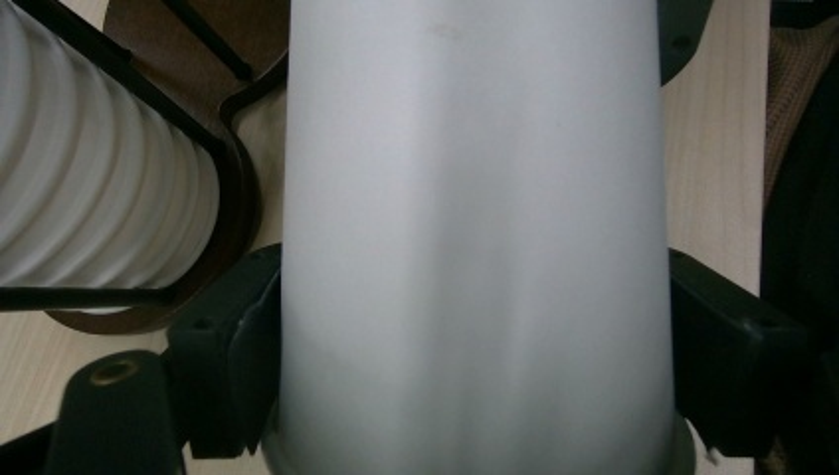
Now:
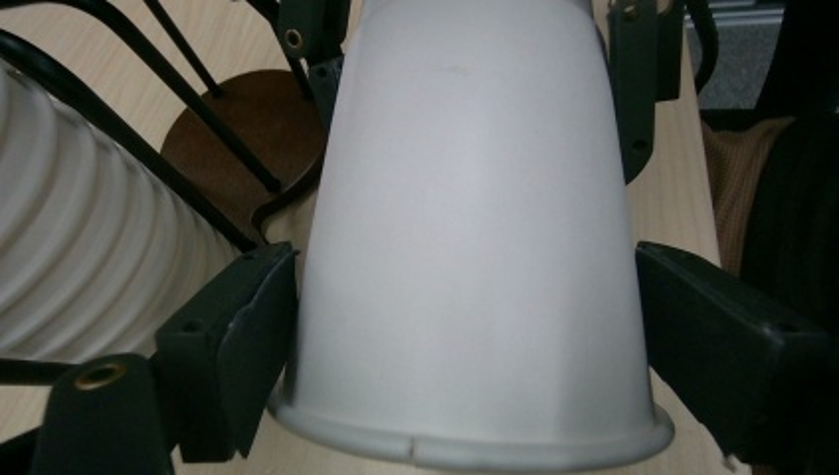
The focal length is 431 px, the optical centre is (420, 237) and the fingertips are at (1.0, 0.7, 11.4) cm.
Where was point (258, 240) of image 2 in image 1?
[227, 139]
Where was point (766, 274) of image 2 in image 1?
[800, 200]
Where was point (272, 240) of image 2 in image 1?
[244, 140]
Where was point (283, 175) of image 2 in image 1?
[255, 59]
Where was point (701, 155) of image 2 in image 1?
[763, 56]
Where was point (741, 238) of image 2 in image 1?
[780, 159]
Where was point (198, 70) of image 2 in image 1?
out of view
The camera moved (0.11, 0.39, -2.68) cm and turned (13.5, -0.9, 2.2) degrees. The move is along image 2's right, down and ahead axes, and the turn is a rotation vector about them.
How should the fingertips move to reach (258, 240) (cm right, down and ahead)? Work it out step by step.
In image 1: (227, 139)
Lens distortion: small
Corrected for the turn = (227, 139) rotated by (-13.5, 0.9, -2.2) degrees = (238, 250)
Shift in x = 238 - 258 = -20 px
Pixels from centre = 238 - 420 = -182 px
Depth = (focal length × move right - pixels from centre × move ahead) / shift = (431 × 0.11 - (-182) × (-2.68)) / (-20) = (47.41 - 487.76) / (-20) = -440.35 / (-20) = 22.0 cm
Right of the camera = (x - centre x) × depth / focal length = (258 - 420) × 22.0 / 431 = -8.3 cm
Down from the camera = (y - centre y) × depth / focal length = (240 - 237) × 22.0 / 431 = 0.2 cm
From the fingertips = (right, down, depth) - fingertips = (-8.3, 0.2, 22.0) - (1.0, 0.7, 11.4) = (-9.3, -0.5, 10.6) cm
Would the fingertips close on that exact spot? no
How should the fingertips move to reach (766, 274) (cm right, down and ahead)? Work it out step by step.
In image 1: (800, 200)
Lens distortion: small
Corrected for the turn = (800, 200) rotated by (-13.5, 0.9, -2.2) degrees = (814, 287)
Shift in x = 814 - 766 = 48 px
Pixels from centre = 814 - 420 = 394 px
Depth = (focal length × move right - pixels from centre × move ahead) / shift = (431 × 0.11 - 394 × (-2.68)) / 48 = (47.41 - (-1055.92)) / 48 = 1103.33 / 48 = 23.0 cm
Right of the camera ≈ 18.7 cm
Down from the camera ≈ 2.0 cm
From the fingertips = (right, down, depth) - fingertips = (18.7, 2.0, 23.0) - (1.0, 0.7, 11.4) = (17.7, 1.3, 11.6) cm
Would the fingertips close on that exact spot? no
